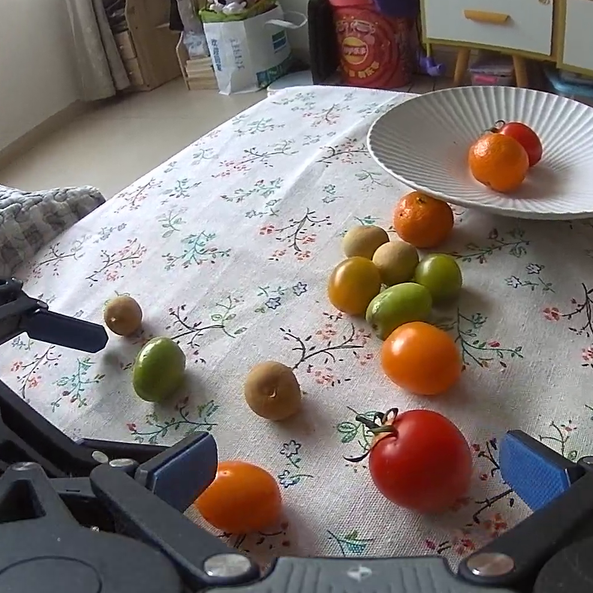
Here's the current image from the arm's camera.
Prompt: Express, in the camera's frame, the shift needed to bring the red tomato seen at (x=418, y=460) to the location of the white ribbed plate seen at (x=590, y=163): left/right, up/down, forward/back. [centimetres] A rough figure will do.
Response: 15 right; 17 up; 14 forward

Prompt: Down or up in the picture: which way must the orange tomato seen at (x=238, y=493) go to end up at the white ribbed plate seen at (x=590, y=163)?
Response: up

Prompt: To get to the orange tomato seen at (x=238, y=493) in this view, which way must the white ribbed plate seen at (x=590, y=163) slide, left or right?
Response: left

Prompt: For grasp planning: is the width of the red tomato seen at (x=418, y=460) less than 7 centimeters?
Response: yes

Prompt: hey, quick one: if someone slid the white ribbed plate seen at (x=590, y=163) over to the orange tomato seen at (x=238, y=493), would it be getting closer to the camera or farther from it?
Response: closer

